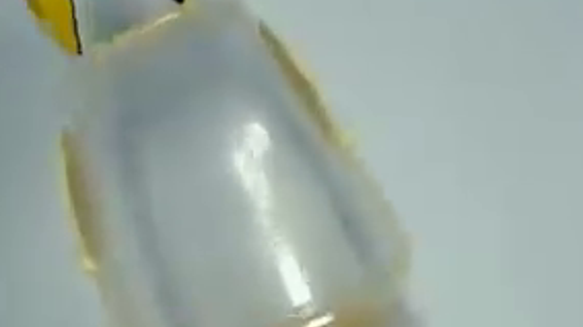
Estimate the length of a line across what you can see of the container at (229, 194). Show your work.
Actual size ≈ 16.9 cm
Opposite edges: (91, 275), (341, 131)
Apparent size = √((341 - 91)² + (275 - 131)²) = 289 px
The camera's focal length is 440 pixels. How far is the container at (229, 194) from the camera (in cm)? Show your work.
Depth = focal length × actual size / apparent size = 440 × 16.9 / 289 = 25.7 cm
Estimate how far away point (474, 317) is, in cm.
19.3
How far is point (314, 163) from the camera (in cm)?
24.5
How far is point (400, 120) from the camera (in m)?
0.249
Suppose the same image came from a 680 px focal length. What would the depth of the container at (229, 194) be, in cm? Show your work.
Depth = focal length × actual size / apparent size = 680 × 16.9 / 289 = 39.8 cm
